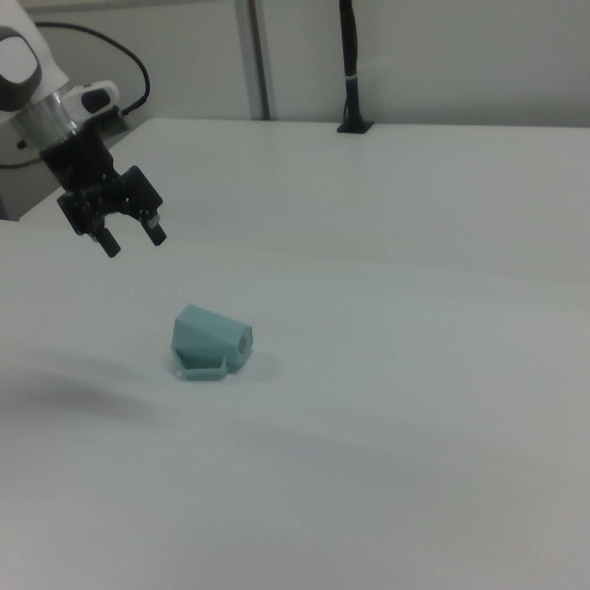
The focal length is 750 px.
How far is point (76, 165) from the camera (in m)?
0.90
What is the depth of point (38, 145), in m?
0.89
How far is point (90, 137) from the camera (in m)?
0.91
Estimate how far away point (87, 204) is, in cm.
95.5
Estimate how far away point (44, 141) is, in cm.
88.5
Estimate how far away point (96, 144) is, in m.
0.92
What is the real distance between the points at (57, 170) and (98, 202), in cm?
6.9
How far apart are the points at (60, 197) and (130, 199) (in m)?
0.11
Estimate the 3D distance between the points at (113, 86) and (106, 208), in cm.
15.3
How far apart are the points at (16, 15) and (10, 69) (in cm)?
9.9
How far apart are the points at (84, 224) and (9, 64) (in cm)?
26.6
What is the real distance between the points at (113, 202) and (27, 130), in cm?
13.1
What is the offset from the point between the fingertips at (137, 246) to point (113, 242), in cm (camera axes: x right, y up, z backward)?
-3.6, 0.7, -2.6
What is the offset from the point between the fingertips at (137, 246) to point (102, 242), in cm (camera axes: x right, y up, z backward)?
-4.8, 0.6, -1.2
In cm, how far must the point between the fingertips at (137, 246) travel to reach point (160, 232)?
5.6
